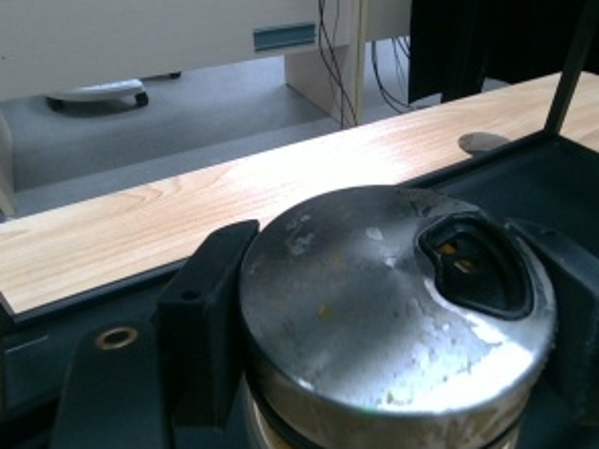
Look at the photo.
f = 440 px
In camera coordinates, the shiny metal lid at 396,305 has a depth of 7.2 cm.
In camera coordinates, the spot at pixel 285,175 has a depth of 33.5 cm.
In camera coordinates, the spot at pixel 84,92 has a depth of 189.9 cm.
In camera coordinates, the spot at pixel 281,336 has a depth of 7.0 cm.
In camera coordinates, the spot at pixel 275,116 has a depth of 196.7 cm.
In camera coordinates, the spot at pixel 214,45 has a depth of 142.8 cm.
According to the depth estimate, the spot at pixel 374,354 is 6.5 cm from the camera.
